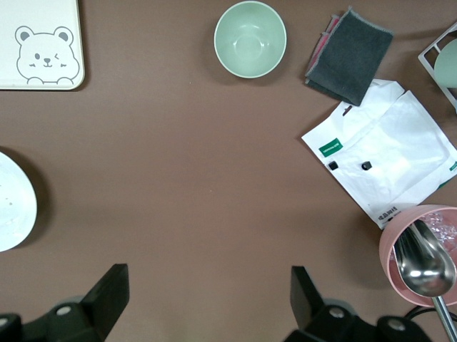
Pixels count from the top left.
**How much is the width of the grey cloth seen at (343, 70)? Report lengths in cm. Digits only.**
10.4

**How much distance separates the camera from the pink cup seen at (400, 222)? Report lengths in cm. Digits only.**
51.7

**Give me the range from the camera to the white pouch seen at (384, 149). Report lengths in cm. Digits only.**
53.4

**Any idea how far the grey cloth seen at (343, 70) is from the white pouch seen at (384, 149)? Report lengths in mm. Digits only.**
173

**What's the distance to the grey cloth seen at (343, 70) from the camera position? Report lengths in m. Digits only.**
0.495

